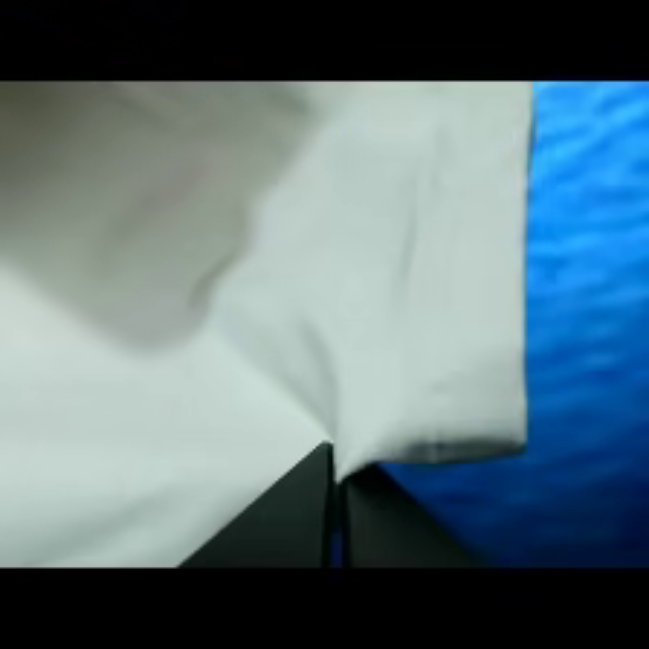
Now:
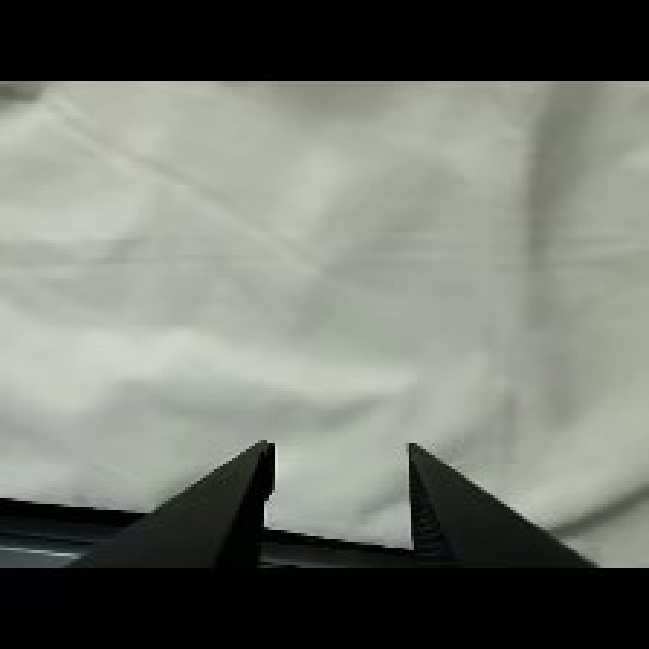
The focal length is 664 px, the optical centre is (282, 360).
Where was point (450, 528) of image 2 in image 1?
on the gripper
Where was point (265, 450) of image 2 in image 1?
on the gripper
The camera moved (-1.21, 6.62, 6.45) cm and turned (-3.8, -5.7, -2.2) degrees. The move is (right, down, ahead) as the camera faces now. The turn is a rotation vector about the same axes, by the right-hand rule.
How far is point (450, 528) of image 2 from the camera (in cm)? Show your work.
Match in image 1: it moves with the camera, so can't triangulate
Depth by eye ≈ 12.2 cm
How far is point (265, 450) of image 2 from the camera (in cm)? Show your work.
Match in image 1: it moves with the camera, so can't triangulate
Depth by eye ≈ 16.0 cm
